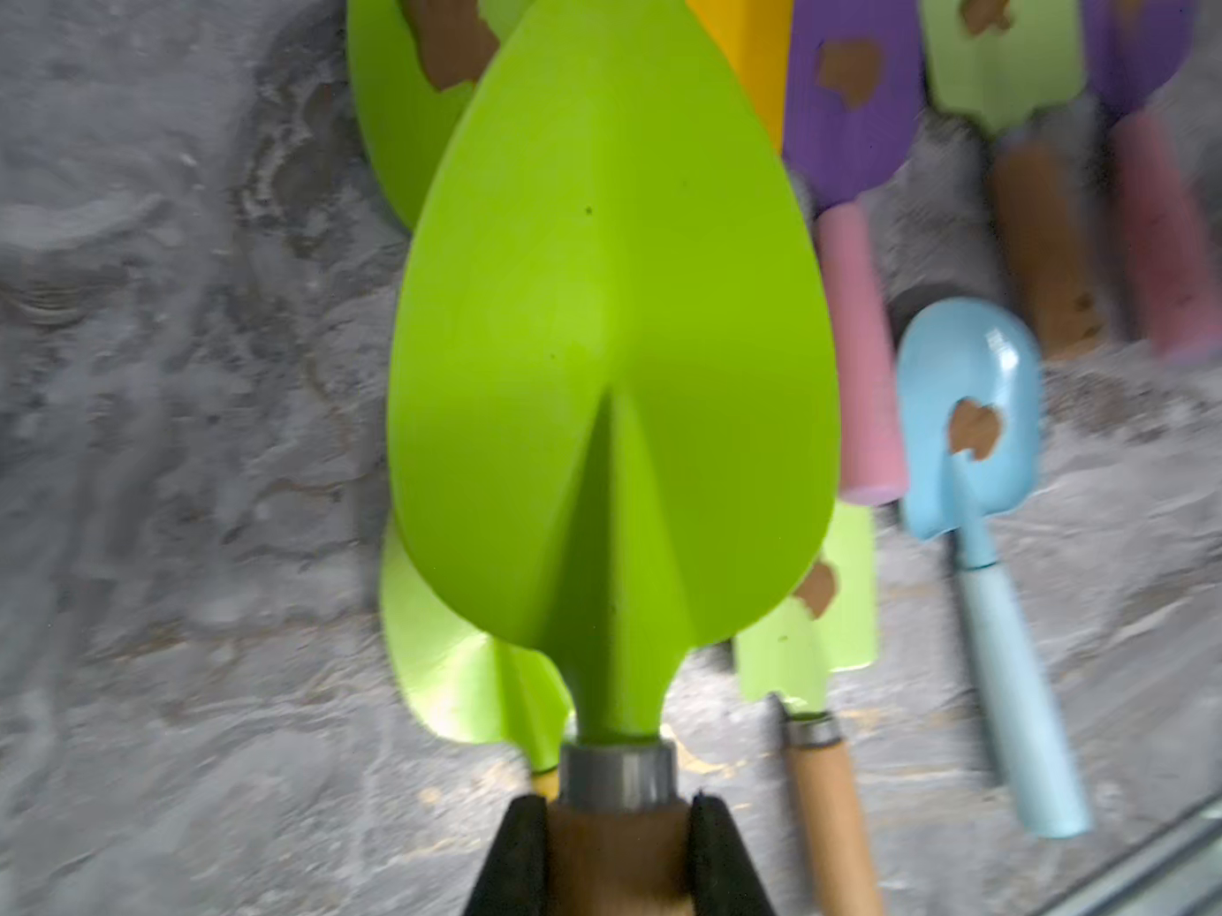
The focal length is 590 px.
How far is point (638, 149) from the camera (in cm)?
9.1
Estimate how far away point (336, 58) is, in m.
0.186
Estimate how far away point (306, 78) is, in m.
0.184
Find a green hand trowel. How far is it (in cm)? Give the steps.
Location: (616, 366)
Opposite edges: (399, 529), (825, 529)
Apparent size = 825 - 399 = 426 px
Actual size ~ 6.8 cm
Distance from the camera = focal length * actual size / apparent size = 590 * 6.8 / 426 = 9.4 cm
